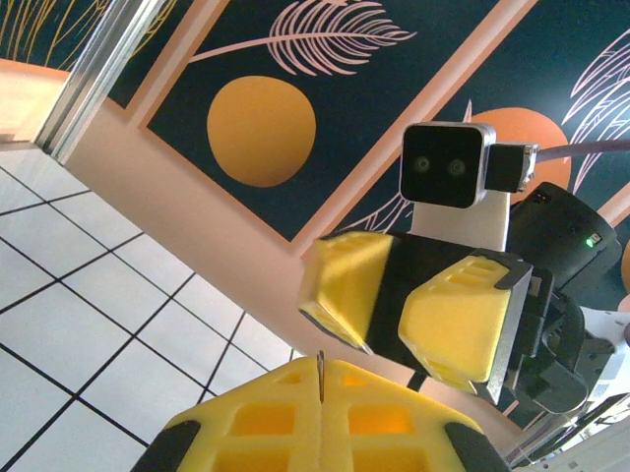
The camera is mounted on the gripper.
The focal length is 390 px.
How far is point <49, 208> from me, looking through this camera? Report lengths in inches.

approx. 19.4 in

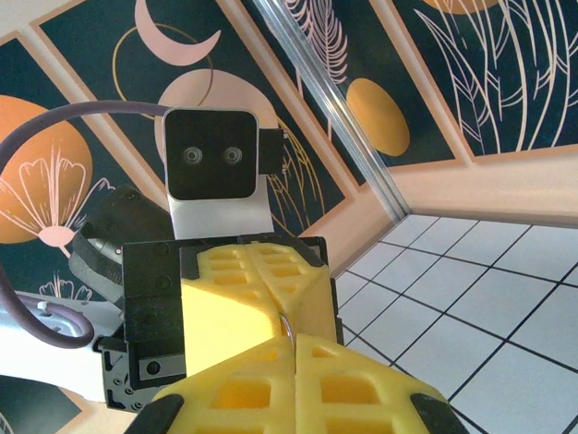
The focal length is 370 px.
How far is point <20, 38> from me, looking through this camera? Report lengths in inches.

approx. 25.1 in

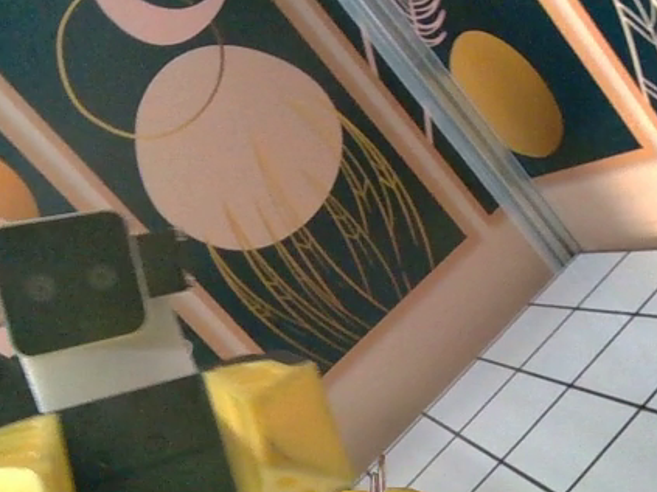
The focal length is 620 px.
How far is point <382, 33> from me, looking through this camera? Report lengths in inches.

approx. 31.7 in

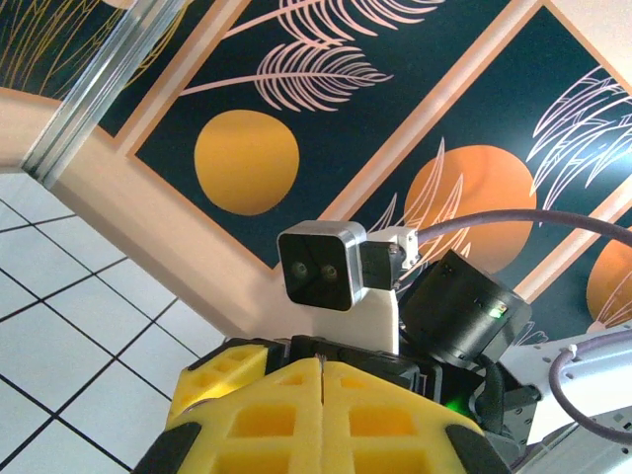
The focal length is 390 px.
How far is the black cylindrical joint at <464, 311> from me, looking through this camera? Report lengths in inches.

approx. 9.5 in

